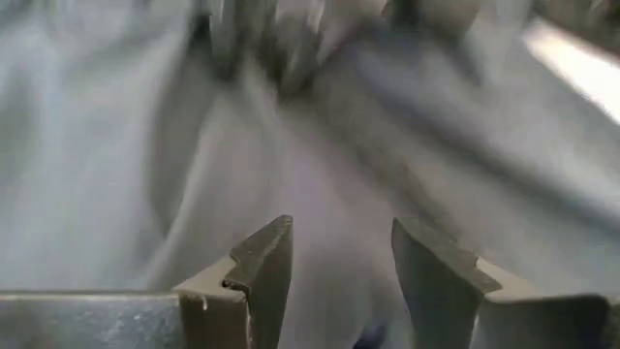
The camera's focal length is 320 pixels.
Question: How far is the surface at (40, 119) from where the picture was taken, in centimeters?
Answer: 17.4

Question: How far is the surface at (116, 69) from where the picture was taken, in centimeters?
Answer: 18.7

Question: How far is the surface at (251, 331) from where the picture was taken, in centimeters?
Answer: 6.0

